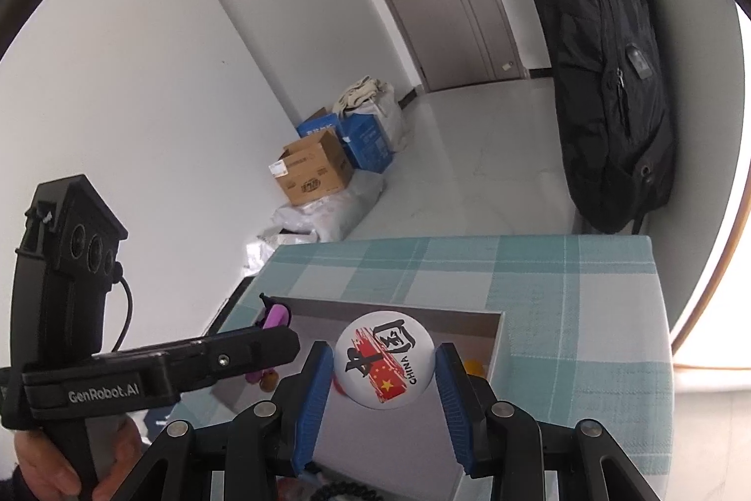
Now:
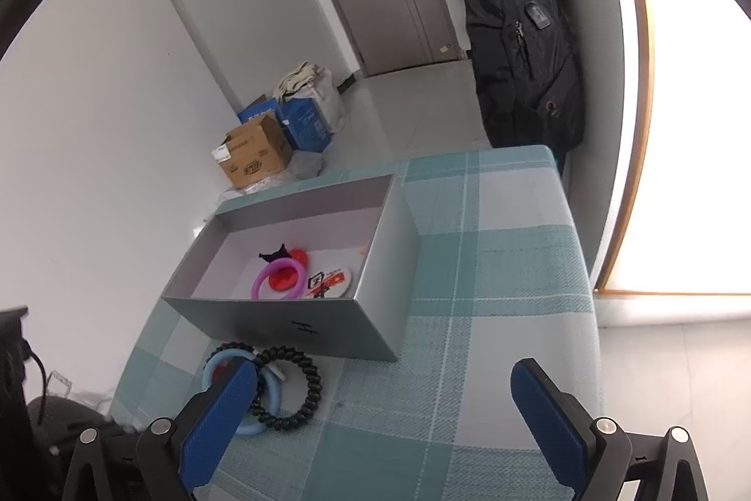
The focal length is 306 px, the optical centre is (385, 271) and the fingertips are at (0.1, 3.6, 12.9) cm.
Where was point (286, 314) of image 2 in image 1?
[372, 480]
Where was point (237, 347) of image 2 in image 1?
[305, 470]
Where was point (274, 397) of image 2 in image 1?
out of view
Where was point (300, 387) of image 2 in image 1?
out of view
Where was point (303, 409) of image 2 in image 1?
out of view
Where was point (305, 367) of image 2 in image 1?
out of view
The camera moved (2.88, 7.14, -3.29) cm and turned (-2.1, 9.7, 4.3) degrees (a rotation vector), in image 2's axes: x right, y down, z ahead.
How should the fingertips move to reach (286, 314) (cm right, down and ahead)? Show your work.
Same point in image 1: (372, 480)
Lens distortion: too large to triangulate
Depth by eye: about 15.0 cm
Right of the camera: about -5.1 cm
Down from the camera: about 2.2 cm
From the fingertips = (right, down, depth) - fingertips = (-5.1, 2.2, 15.0) - (0.1, 3.6, 12.9) = (-5.2, -1.4, 2.1) cm
If I closed now, would that point be between the fingertips? no
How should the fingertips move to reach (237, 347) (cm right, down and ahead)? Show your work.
Same point in image 1: (305, 470)
Lens distortion: too large to triangulate
Depth by eye: about 19.2 cm
Right of the camera: about -10.4 cm
Down from the camera: about 5.4 cm
From the fingertips = (right, down, depth) - fingertips = (-10.4, 5.4, 19.2) - (0.1, 3.6, 12.9) = (-10.5, 1.8, 6.3) cm
If I closed now, would that point be between the fingertips? no
